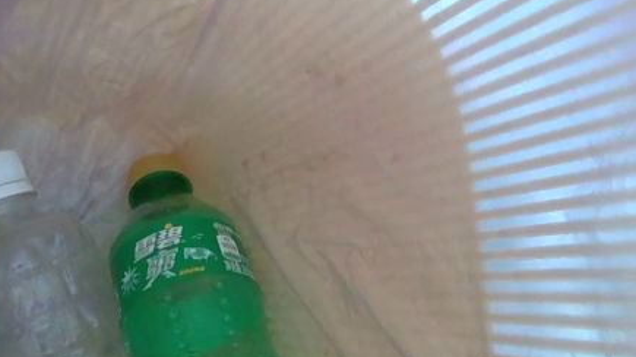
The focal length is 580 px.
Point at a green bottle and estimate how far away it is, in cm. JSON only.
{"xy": [192, 324], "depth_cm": 21.4}
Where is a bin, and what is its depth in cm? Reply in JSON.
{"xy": [382, 117], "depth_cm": 18.4}
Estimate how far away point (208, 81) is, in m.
0.242
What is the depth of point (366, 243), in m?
0.198
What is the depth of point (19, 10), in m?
0.196
